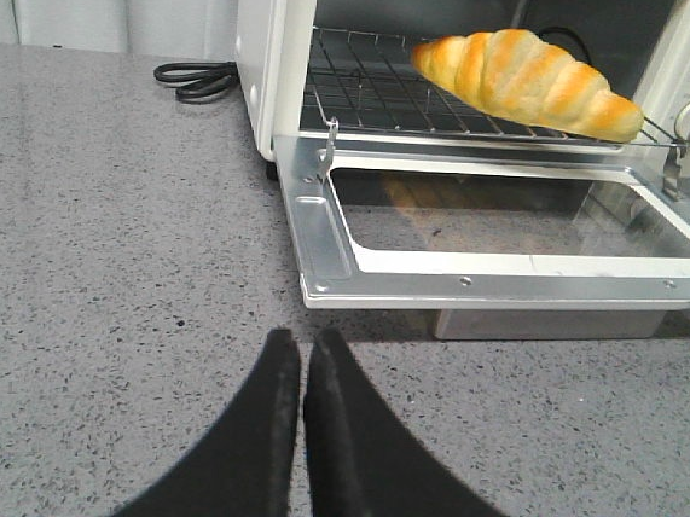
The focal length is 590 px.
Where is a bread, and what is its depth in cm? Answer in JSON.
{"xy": [520, 79], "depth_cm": 37.3}
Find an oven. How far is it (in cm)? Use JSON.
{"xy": [429, 203], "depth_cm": 43.1}
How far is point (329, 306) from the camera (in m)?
0.278
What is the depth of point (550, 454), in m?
0.259
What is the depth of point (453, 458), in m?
0.251
